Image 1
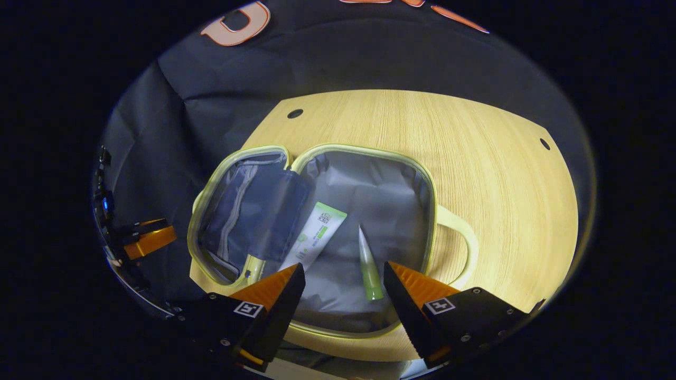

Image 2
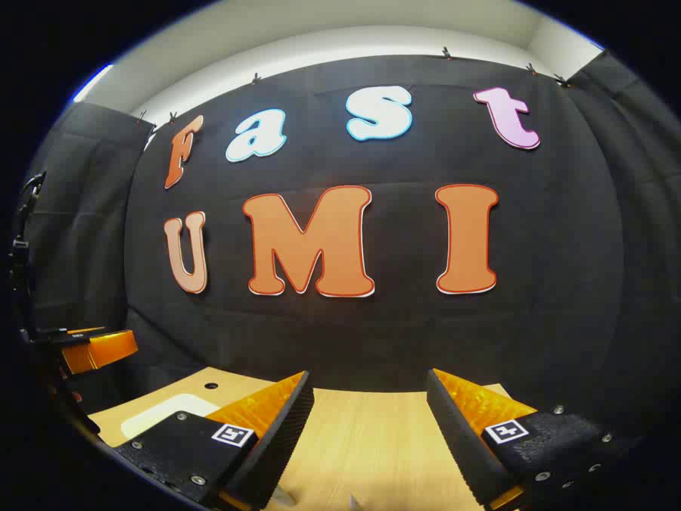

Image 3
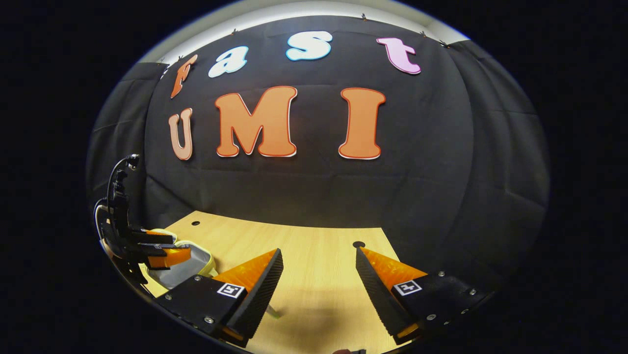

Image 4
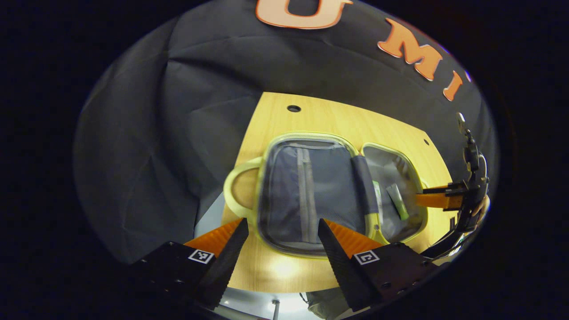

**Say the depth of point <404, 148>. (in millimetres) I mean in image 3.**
Somewhere near 545 mm.

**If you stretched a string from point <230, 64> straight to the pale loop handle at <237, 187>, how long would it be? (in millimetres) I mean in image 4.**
Roughly 535 mm in a straight line.

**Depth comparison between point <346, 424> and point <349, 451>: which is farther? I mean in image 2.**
Farther: point <346, 424>

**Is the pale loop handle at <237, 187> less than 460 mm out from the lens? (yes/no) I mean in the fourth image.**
Yes.

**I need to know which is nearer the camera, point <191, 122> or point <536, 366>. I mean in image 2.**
That's point <536, 366>.

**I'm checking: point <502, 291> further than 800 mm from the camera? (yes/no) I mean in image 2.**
No.

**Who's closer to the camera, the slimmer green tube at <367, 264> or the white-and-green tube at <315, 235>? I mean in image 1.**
Closer: the slimmer green tube

